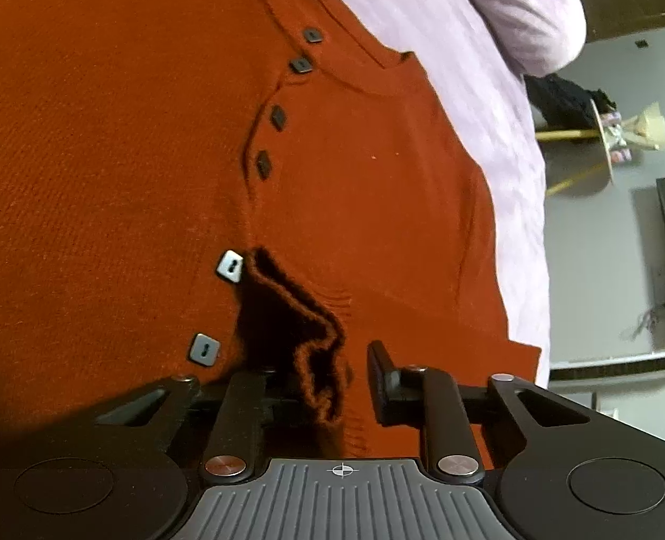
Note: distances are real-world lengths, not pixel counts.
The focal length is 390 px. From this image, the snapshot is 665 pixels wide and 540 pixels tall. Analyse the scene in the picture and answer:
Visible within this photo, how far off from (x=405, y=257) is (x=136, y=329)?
0.502 feet

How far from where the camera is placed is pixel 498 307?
323 mm

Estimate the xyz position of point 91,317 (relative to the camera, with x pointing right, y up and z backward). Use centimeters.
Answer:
(-6.4, -1.3, -9.1)

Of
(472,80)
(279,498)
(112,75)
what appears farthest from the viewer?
(472,80)

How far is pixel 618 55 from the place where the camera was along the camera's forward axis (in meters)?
1.970

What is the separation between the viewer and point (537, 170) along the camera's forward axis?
599 mm

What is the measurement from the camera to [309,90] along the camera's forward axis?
0.576 feet

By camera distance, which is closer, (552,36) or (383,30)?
(383,30)

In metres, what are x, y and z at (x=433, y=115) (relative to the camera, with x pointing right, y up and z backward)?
(0.076, 0.116, -0.274)

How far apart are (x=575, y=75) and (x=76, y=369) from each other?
308.1 cm

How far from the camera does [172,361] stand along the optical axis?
0.108 m

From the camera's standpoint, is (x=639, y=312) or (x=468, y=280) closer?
(x=468, y=280)

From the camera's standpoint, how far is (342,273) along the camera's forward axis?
0.576 feet

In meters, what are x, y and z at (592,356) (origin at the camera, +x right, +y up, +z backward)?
(1.270, -0.436, -1.598)

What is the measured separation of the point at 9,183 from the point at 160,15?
0.085 metres

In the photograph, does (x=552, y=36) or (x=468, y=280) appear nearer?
(x=468, y=280)

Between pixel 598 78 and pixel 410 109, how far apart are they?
9.171 ft

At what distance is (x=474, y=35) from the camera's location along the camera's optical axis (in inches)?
18.71

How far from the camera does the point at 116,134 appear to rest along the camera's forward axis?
102mm

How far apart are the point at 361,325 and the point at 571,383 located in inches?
63.25

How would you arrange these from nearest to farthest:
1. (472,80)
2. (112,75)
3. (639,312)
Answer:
(112,75) < (472,80) < (639,312)

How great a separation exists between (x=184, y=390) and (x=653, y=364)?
5.668 ft

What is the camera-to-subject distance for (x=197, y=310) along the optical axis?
0.117m
